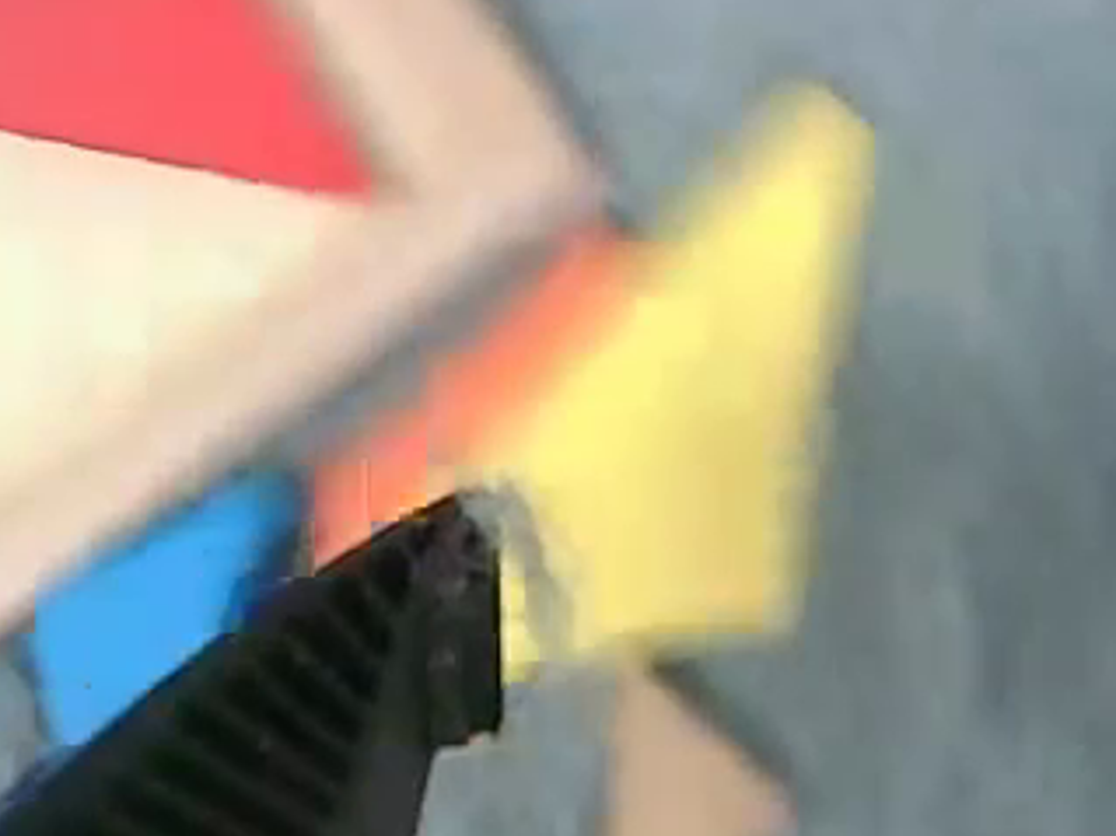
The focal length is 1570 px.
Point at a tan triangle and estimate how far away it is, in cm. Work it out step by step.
Pixel: (683, 827)
Edge pixels: (607, 823), (789, 835)
Size in pixels = √((789 − 607)² + (835 − 823)²) = 182 px
Actual size ≈ 2.6 cm
Depth = focal length × actual size ÷ size in pixels = 1570 × 2.6 ÷ 182 = 22.4 cm
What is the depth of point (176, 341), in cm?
18.8
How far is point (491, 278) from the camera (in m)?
0.191
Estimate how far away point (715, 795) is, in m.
0.217
